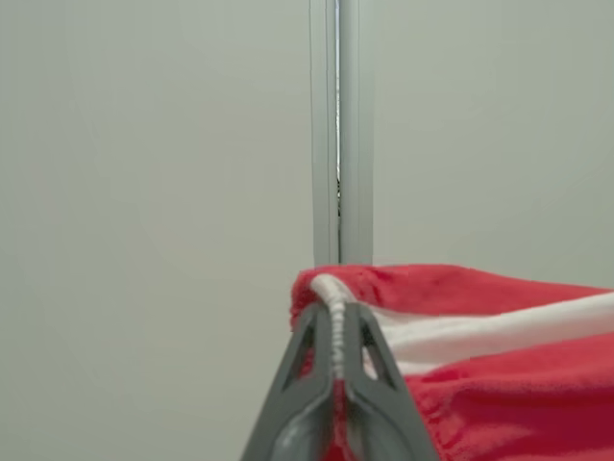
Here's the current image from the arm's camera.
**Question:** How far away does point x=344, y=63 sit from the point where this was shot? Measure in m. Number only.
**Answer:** 0.547

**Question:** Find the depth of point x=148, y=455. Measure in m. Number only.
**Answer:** 0.486

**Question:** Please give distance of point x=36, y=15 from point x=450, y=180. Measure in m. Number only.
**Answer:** 0.460

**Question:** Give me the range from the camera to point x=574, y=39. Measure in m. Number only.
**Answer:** 0.644

